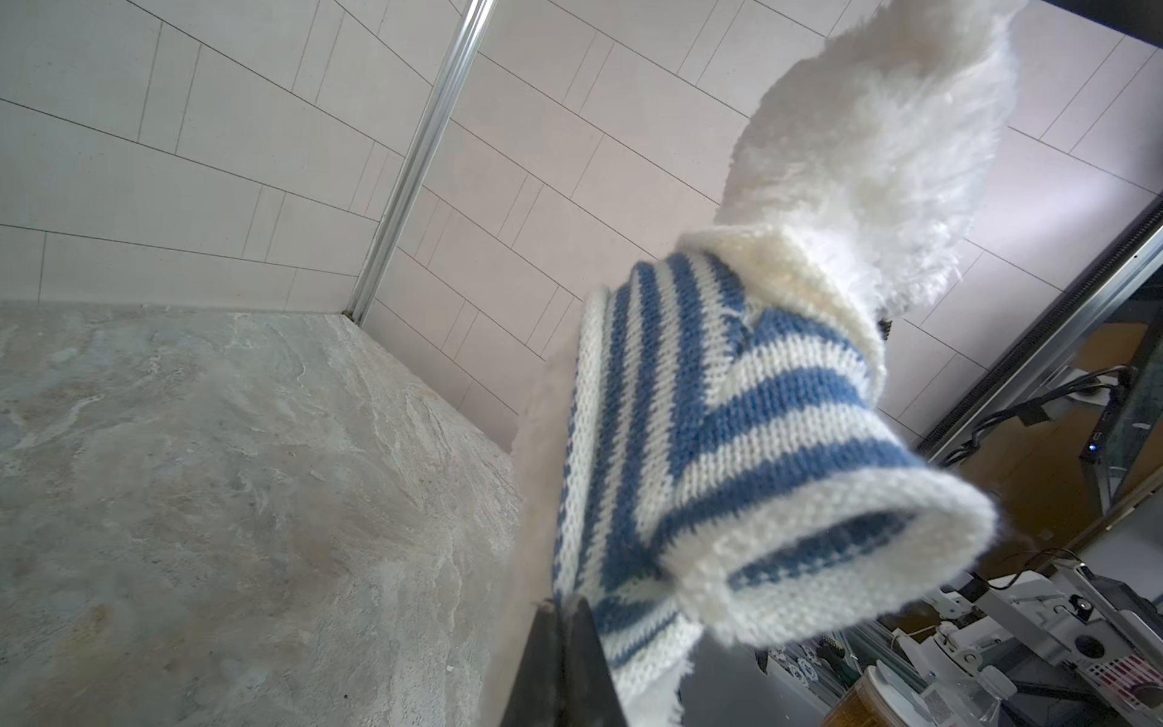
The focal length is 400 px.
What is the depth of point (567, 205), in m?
0.76
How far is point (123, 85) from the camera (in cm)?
45.5
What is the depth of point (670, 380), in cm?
10.0
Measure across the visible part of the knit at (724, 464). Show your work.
True size ≈ 9.2 cm
Edges: (552, 577), (869, 371)
Size in pixels = √((869 − 552)² + (577 − 371)²) = 378 px
